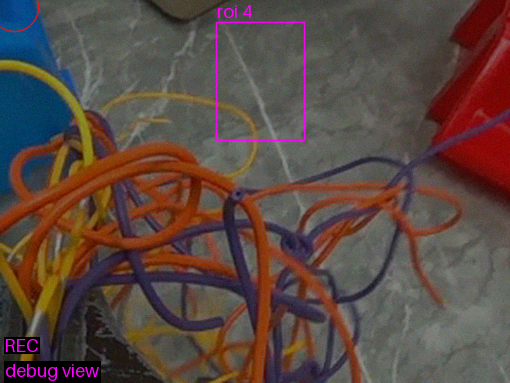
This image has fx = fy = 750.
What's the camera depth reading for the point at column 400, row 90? 0.499 m.
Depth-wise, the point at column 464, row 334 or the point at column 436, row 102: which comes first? The point at column 464, row 334.
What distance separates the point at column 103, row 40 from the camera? 0.425 m.
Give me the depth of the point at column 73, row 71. 0.401 m.
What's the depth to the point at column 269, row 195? 0.403 m.
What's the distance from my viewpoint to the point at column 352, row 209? 0.415 m.
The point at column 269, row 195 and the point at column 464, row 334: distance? 0.117 m.
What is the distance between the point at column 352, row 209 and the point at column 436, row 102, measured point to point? 0.107 m.
